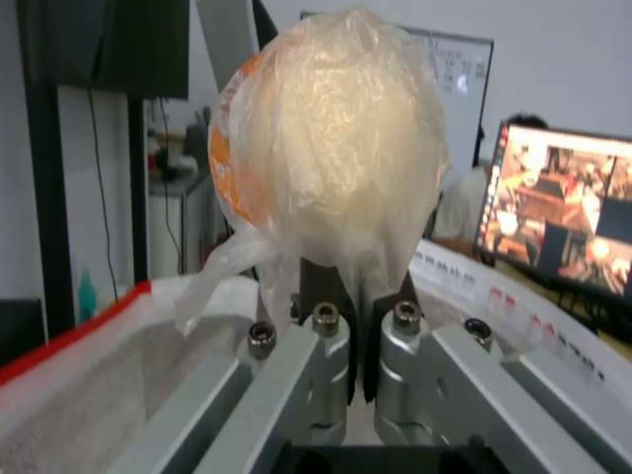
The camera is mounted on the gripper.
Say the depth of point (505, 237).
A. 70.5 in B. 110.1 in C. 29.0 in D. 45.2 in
D.

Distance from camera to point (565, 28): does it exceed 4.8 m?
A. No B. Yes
A.

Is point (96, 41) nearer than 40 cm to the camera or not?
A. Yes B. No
B.

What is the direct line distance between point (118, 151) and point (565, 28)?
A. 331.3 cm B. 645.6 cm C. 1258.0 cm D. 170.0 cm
A.

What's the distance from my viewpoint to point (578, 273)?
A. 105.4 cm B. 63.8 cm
A.

